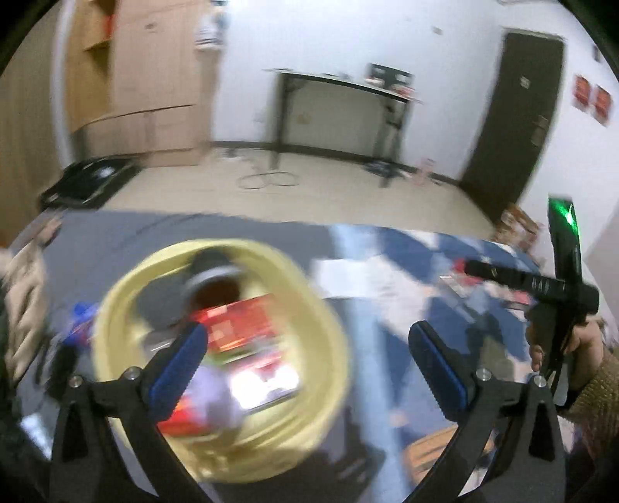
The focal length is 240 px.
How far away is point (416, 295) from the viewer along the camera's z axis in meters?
0.34

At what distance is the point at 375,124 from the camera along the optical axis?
1.87 m

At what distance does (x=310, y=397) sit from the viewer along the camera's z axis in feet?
0.67

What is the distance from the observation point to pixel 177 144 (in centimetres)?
142.5

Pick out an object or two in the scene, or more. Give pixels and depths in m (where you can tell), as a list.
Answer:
- dark jar (211, 273): 0.228 m
- round pale-yellow plastic basket (310, 310): 0.260 m
- red box (240, 317)

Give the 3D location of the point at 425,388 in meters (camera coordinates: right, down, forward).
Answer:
(0.158, 0.173, 0.237)

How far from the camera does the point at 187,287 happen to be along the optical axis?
0.23m

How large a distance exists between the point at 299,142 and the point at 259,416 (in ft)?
7.07

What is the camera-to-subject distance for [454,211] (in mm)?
1782

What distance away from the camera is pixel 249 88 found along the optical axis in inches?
62.50

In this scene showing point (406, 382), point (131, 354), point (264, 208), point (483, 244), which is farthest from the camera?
point (264, 208)

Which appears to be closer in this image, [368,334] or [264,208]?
[368,334]

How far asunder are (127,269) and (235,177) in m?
1.36

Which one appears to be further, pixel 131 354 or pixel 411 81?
pixel 411 81

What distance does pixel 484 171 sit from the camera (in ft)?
6.06

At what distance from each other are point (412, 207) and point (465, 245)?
1.34m

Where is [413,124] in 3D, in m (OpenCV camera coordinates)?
(1.085, -1.291, 1.863)

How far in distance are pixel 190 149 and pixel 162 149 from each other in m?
0.24
